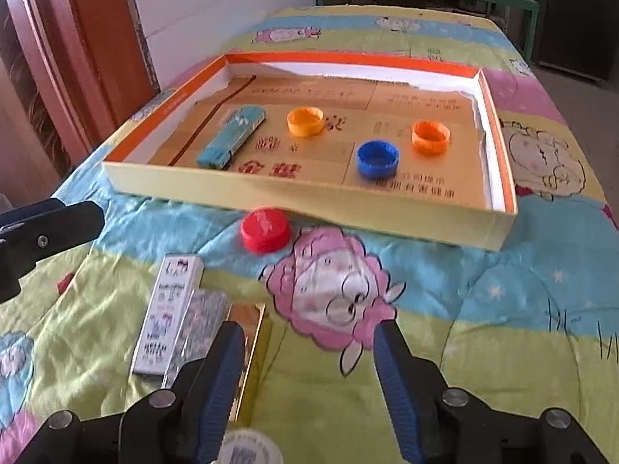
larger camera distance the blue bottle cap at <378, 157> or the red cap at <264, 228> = The blue bottle cap
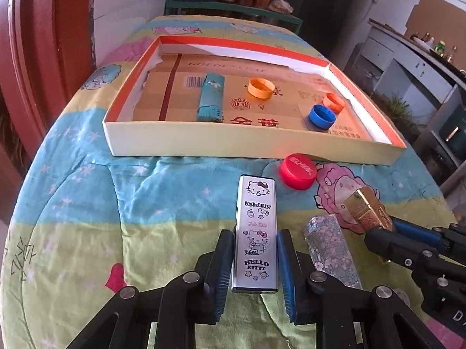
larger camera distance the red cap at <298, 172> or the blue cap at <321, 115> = The blue cap
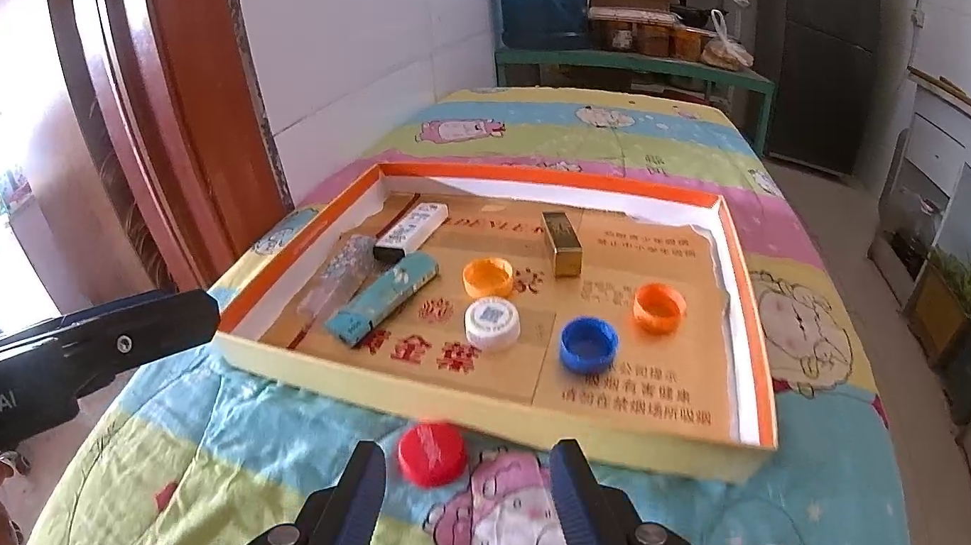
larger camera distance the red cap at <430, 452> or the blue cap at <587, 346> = The blue cap
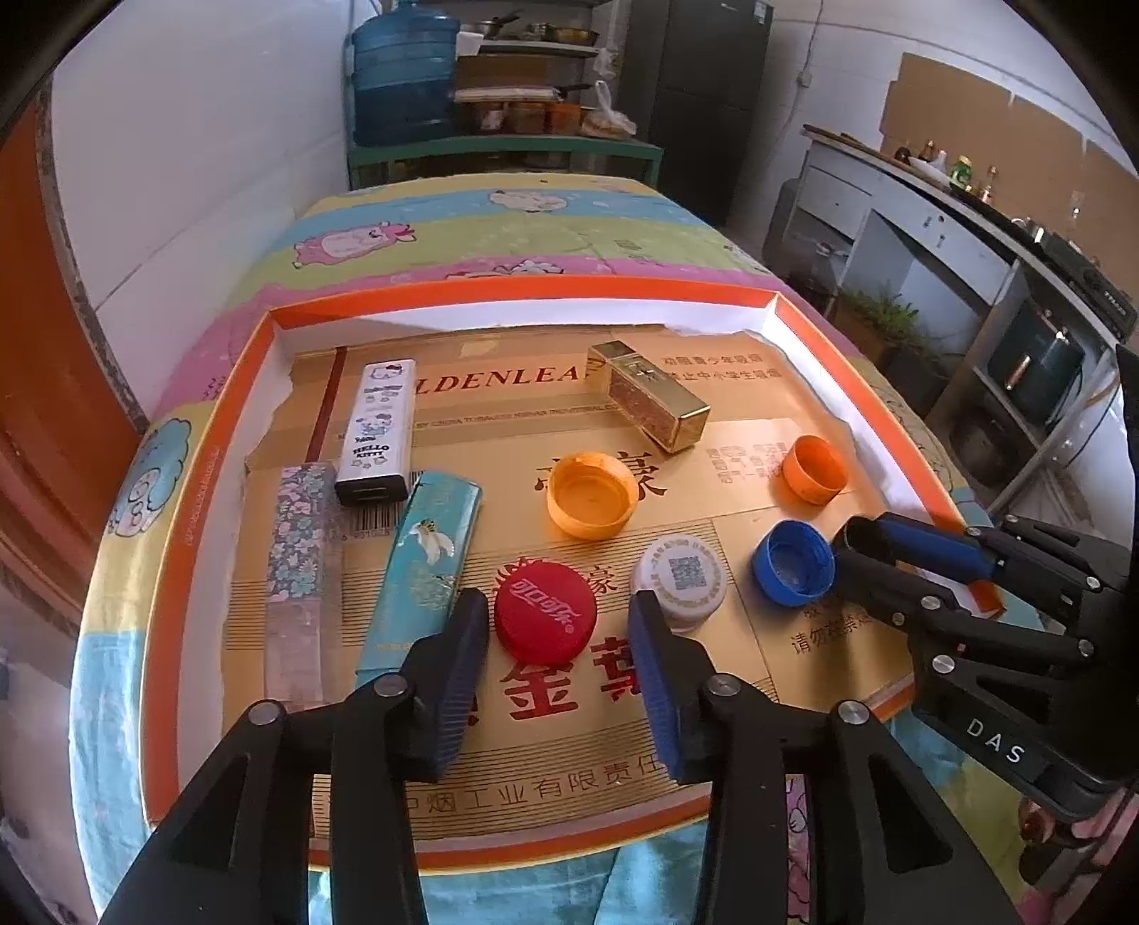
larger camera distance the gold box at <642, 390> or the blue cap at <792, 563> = The gold box
